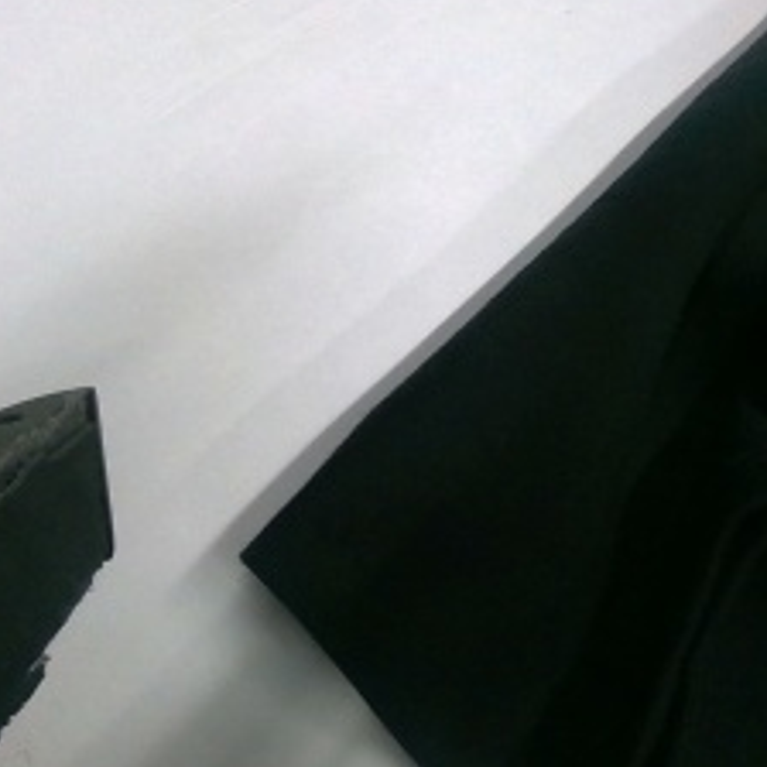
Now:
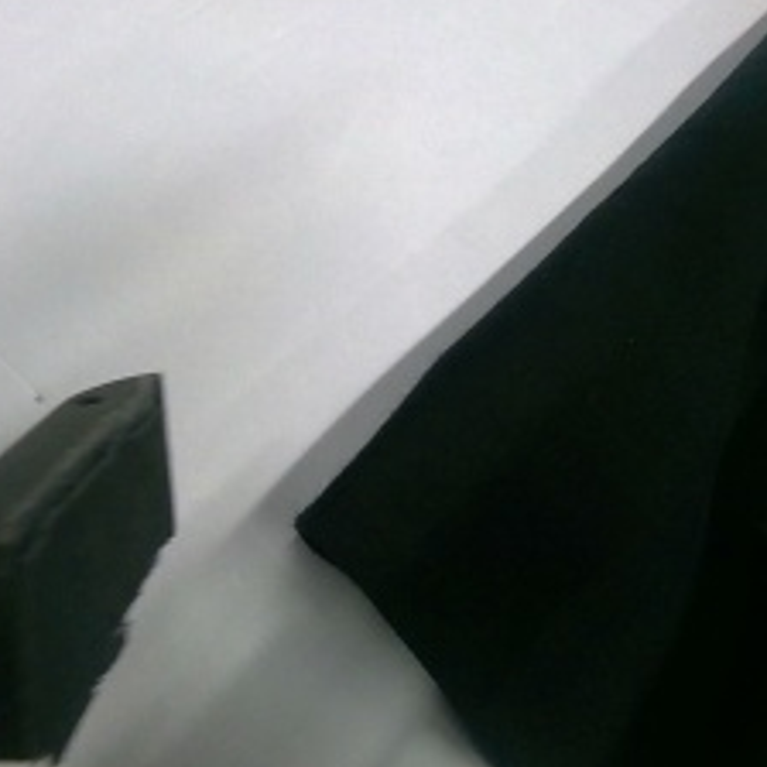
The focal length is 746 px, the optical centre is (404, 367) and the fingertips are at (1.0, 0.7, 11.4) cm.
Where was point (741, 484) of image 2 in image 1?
[645, 523]
